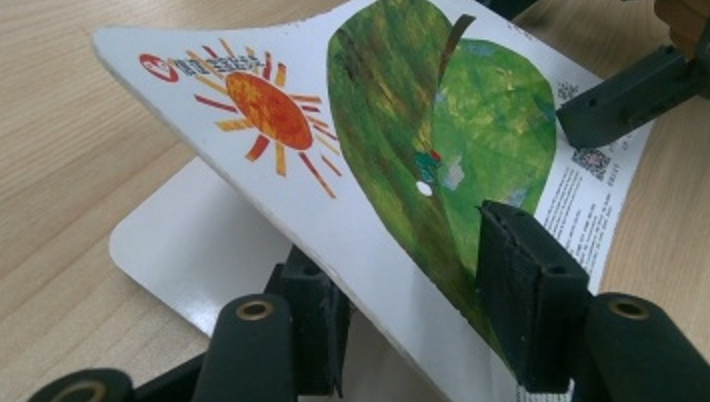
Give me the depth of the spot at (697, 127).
21.2 cm
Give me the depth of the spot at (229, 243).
14.0 cm
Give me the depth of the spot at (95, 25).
17.5 cm
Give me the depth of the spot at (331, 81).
11.5 cm
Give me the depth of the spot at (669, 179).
18.9 cm
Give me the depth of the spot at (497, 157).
15.1 cm
